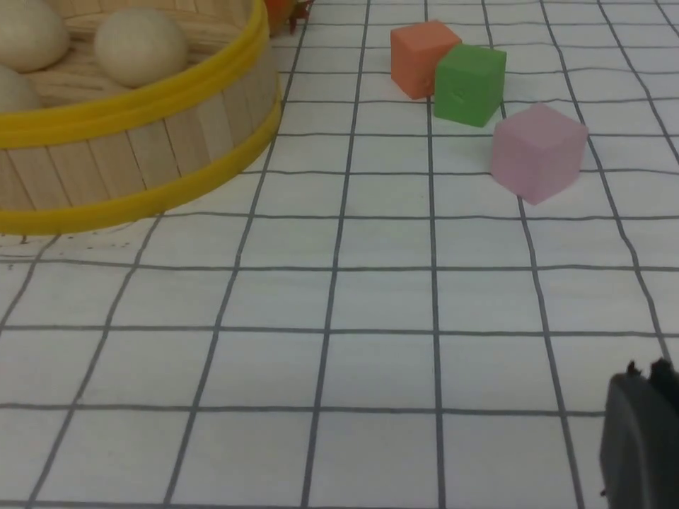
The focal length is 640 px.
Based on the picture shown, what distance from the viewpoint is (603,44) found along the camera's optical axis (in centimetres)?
47.1

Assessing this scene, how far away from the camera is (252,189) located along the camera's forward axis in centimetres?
37.2

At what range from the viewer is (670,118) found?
39.2cm

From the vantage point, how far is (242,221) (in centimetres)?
35.2

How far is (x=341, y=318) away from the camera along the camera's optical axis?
0.295 m

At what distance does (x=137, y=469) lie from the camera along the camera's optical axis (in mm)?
251

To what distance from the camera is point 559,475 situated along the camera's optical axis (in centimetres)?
23.0

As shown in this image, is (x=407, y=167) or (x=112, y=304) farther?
(x=407, y=167)

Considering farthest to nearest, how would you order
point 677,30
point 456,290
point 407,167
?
1. point 677,30
2. point 407,167
3. point 456,290

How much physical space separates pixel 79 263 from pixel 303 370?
0.138 m

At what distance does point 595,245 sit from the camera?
31.5 centimetres

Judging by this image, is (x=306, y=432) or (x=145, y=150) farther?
(x=145, y=150)

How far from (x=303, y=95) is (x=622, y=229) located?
23.3cm

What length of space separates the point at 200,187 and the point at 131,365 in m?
0.116

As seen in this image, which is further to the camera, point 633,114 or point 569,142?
point 633,114

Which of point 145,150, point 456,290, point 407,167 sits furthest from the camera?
point 407,167

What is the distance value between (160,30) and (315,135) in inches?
4.18

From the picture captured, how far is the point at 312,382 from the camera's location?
271 mm

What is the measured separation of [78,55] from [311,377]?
0.287 m

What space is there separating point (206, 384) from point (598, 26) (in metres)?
0.408

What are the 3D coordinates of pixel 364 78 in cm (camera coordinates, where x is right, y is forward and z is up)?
(1.8, 46.0, 12.6)

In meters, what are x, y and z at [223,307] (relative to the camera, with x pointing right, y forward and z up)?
(-0.054, 0.307, -0.025)

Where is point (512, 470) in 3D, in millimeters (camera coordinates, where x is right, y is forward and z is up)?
(64, 233, -80)
